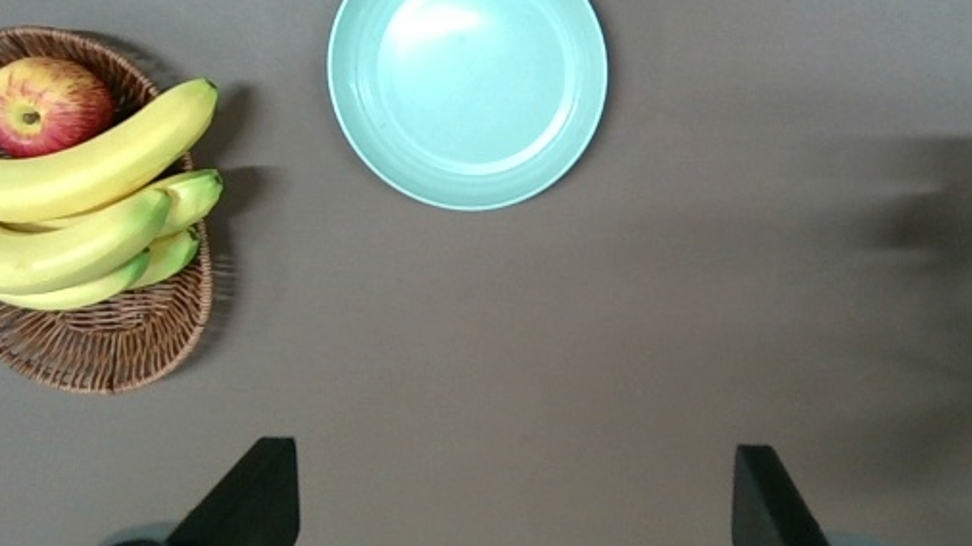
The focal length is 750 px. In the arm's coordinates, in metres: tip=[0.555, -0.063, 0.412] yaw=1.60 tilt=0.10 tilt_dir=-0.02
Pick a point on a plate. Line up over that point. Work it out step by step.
Plate: at (465, 56)
Going straight down, the gripper lands at: (552, 186)
Error right in the image ~ -0.061 m
Error up in the image ~ 0.098 m
Image right, in the arm's axes = (cos(yaw), sin(yaw)) = (cos(1.60), sin(1.60)) = (-0.029, 1.000)
Image up, in the arm's axes = (-sin(yaw), cos(yaw)) = (-1.000, -0.029)
Move = error right * image right + error up * image up = -0.061 * (-0.029, 1.000) + 0.098 * (-1.000, -0.029) = (-0.096, -0.064) m
New position = tip + move = (0.555, -0.063) + (-0.096, -0.064) = (0.459, -0.127) m
Length of the move = sqrt((-0.096)**2 + (-0.064)**2) = 0.115 m
Already lined up (within 0.02 m)? 0.115 >= 0.02, so no
